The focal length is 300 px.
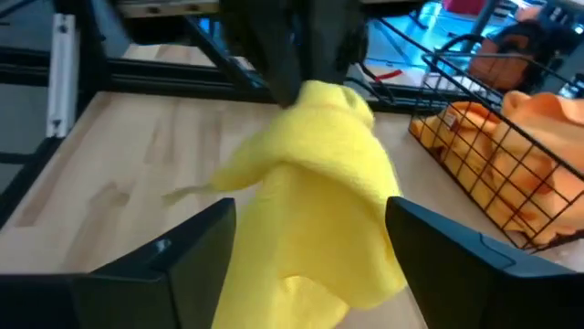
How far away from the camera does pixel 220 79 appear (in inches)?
18.98

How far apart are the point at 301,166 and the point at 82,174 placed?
308mm

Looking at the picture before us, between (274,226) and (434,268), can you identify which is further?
(274,226)

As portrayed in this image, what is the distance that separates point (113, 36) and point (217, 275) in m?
0.483

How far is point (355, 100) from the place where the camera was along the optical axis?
5.66 inches

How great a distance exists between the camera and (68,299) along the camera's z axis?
0.116 ft

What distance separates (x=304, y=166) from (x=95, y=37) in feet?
1.360

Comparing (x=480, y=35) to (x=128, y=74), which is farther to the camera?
(x=480, y=35)

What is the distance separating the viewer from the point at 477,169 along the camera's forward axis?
14.90 inches

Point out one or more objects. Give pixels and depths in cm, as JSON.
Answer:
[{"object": "towel", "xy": [319, 192], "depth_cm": 12.6}]

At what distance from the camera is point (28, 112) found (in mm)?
382

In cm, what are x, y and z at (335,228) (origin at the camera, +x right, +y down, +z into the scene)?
(2.0, 2.9, 13.2)

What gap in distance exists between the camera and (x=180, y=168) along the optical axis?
1.162ft

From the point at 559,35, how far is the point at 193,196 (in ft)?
10.528

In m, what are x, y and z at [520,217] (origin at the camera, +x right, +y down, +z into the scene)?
(0.258, 0.060, 0.331)

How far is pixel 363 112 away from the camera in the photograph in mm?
143

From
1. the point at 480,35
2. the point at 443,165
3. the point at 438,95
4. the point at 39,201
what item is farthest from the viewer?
the point at 480,35

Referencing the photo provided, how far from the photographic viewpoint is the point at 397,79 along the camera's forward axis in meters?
0.578
